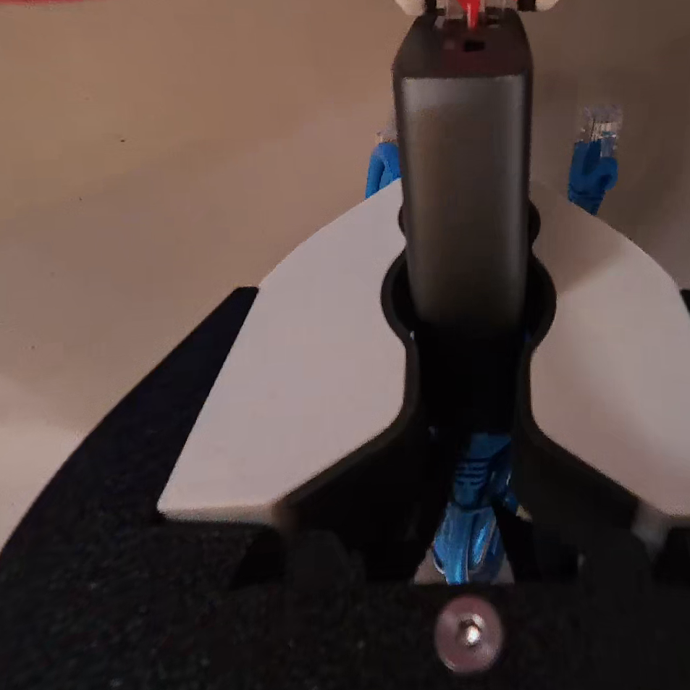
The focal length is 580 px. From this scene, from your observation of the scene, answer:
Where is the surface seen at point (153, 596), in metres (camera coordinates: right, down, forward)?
(-0.017, 0.022, 0.066)

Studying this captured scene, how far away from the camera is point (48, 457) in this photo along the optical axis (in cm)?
38.6

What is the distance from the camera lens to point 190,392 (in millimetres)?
84

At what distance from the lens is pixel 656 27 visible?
0.177 metres

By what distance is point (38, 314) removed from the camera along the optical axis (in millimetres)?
325

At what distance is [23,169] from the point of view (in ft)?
0.912

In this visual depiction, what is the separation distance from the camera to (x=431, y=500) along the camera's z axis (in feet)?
0.331

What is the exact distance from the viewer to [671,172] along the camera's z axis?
0.206 meters

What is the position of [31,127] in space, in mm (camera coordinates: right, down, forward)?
(-129, -96, 265)

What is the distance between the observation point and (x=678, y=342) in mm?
78

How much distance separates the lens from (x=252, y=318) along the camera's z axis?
9.3 centimetres
